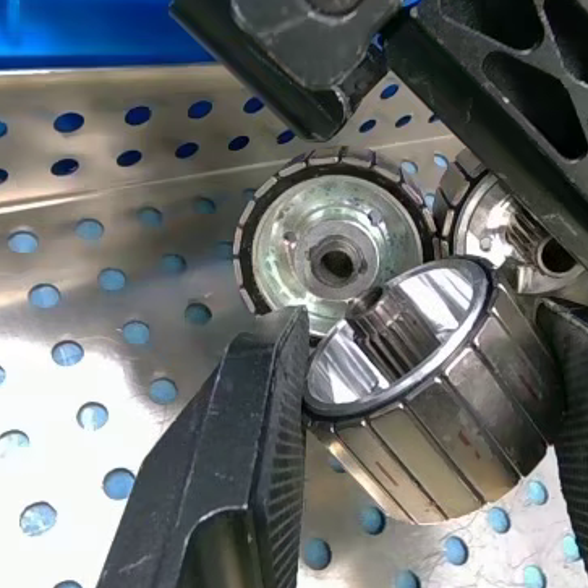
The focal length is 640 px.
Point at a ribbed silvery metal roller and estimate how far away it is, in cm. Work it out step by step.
Pixel: (433, 399)
Edges: (358, 300), (518, 480)
Apparent span = sqrt((518 - 358)**2 + (480 - 300)**2) = 241 px
True span ~ 3.3 cm
Distance = focal length * true span / apparent span = 640 * 3.3 / 241 = 8.8 cm
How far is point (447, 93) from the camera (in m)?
0.084
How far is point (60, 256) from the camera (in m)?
0.137
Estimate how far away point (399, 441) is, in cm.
8.4
